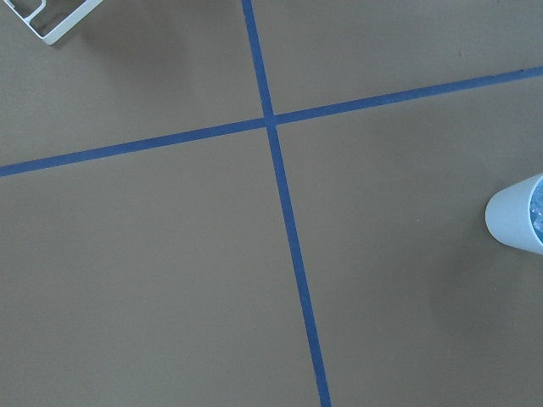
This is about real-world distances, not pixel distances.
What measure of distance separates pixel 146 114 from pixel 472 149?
0.329 m

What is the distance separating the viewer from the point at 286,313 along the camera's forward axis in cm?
38.4

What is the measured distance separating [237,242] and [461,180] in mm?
231

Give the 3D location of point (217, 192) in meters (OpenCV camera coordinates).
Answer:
(-0.054, -0.014, 0.391)

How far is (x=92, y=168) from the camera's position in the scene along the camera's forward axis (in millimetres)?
390

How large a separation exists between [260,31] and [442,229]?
27.0cm

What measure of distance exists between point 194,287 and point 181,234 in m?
0.053

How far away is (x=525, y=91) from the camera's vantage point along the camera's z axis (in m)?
0.401

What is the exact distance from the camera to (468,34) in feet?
1.325

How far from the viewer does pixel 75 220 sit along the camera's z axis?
1.270ft

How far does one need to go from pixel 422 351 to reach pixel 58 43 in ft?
1.558

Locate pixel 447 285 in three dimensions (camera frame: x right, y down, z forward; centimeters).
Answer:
(17.3, 7.8, 38.8)

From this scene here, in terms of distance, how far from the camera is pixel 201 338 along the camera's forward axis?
38.2 cm

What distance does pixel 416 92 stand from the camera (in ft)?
1.310

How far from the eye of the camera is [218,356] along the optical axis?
38.1cm

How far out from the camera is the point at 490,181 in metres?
0.395

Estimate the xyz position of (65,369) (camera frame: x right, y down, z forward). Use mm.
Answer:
(-198, 157, 378)

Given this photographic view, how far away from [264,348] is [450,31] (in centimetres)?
37.0
